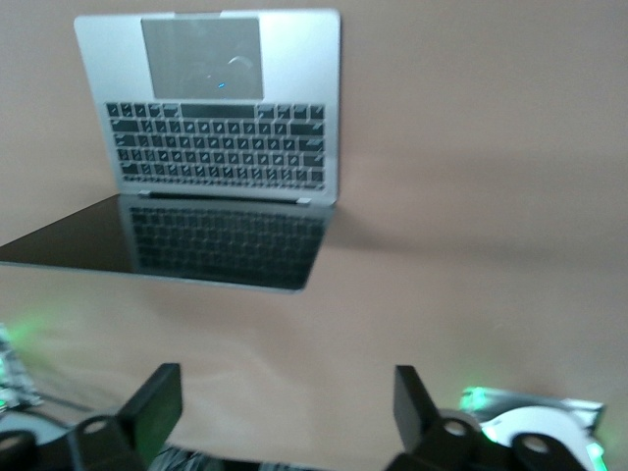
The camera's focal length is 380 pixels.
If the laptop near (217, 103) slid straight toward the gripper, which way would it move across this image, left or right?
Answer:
Right.
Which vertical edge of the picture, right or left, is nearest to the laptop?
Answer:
Left.
